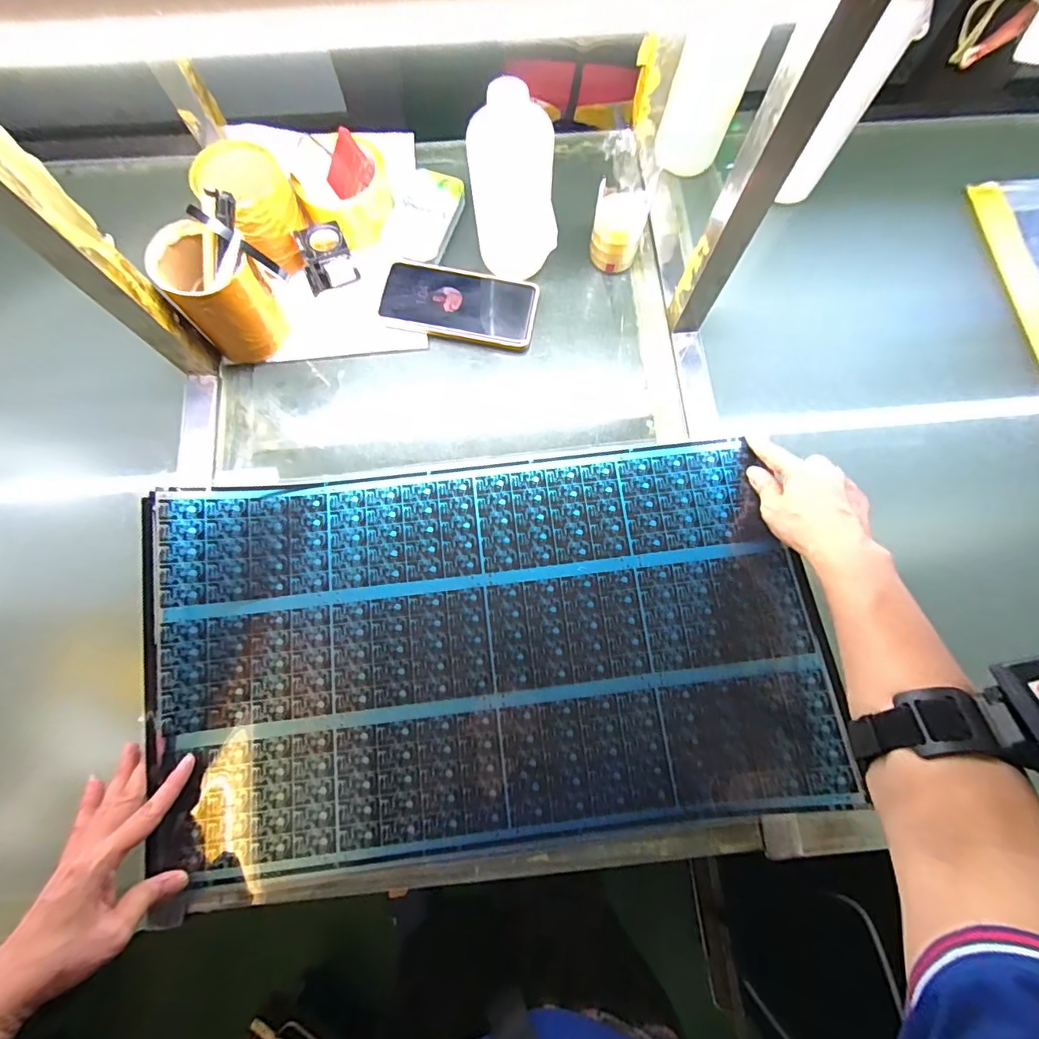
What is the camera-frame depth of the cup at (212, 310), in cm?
45.8
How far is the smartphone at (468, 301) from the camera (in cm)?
51.1
